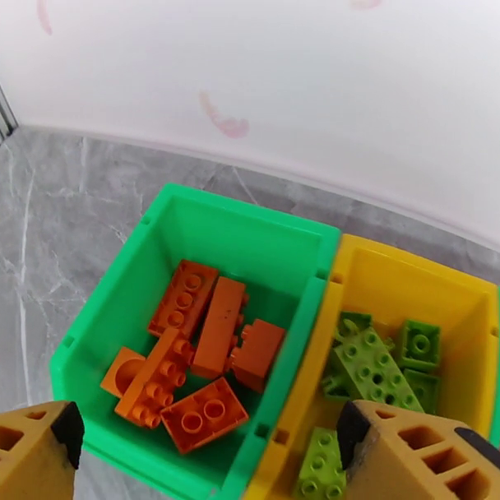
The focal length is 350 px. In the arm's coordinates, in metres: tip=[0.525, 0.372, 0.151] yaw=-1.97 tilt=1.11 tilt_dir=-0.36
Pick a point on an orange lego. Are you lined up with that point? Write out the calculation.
Orange lego: at (210, 412)
Where the gripper would land if it went straight down: (230, 448)
Gap right in the picture ≈ -0.011 m
Gap up in the picture ≈ 0.023 m
Picture right, in the arm's axes = (cos(yaw), sin(yaw)) = (cos(-1.97), sin(-1.97)) = (-0.389, -0.921)
Picture up, in the arm's axes = (-sin(yaw), cos(yaw)) = (0.921, -0.389)
Move = gap right * picture right + gap up * picture up = -0.011 * (-0.389, -0.921) + 0.023 * (0.921, -0.389) = (0.025, 0.001) m
Target = tip + move = (0.525, 0.372) + (0.025, 0.001) = (0.550, 0.373) m
Distance to move = sqrt(0.025^2 + 0.001^2) = 0.025 m
Lined up (within 0.02 m)? 0.025 >= 0.02, so no
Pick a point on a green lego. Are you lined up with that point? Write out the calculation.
Green lego: at (375, 379)
Where the gripper would land if it went straight down: (230, 448)
Gap right in the picture ≈ 0.094 m
Gap up in the picture ≈ 0.031 m
Picture right, in the arm's axes = (cos(yaw), sin(yaw)) = (cos(-1.97), sin(-1.97)) = (-0.389, -0.921)
Picture up, in the arm's axes = (-sin(yaw), cos(yaw)) = (0.921, -0.389)
Move = gap right * picture right + gap up * picture up = 0.094 * (-0.389, -0.921) + 0.031 * (0.921, -0.389) = (-0.008, -0.099) m
Target = tip + move = (0.525, 0.372) + (-0.008, -0.099) = (0.517, 0.273) m
Distance to move = sqrt((-0.008)^2 + (-0.099)^2) = 0.099 m
Lined up (within 0.02 m)? 0.099 >= 0.02, so no
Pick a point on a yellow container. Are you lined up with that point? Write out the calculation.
Yellow container: at (384, 282)
Where the gripper would land if it went straight down: (230, 448)
Gap right in the picture ≈ 0.105 m
Gap up in the picture ≈ 0.088 m
Picture right, in the arm's axes = (cos(yaw), sin(yaw)) = (cos(-1.97), sin(-1.97)) = (-0.389, -0.921)
Picture up, in the arm's axes = (-sin(yaw), cos(yaw)) = (0.921, -0.389)
Move = gap right * picture right + gap up * picture up = 0.105 * (-0.389, -0.921) + 0.088 * (0.921, -0.389) = (0.040, -0.131) m
Target = tip + move = (0.525, 0.372) + (0.040, -0.131) = (0.565, 0.241) m
Distance to move = sqrt(0.040^2 + (-0.131)^2) = 0.137 m
Lined up (within 0.02 m)? 0.137 >= 0.02, so no
